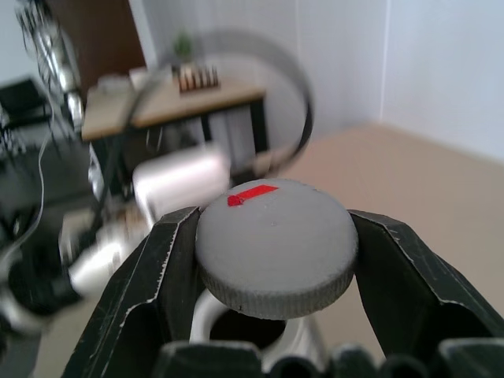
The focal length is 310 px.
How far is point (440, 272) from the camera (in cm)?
6.4
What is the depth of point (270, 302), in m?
0.074
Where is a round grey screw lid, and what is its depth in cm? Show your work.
Location: (276, 246)
Endpoints: (195, 249), (357, 249)
Span in pixels = 357 − 195 = 162 px
Actual span ≈ 4.5 cm
Distance from the camera = focal length × actual span / span in pixels = 310 × 4.5 / 162 = 8.6 cm
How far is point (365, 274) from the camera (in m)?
0.085
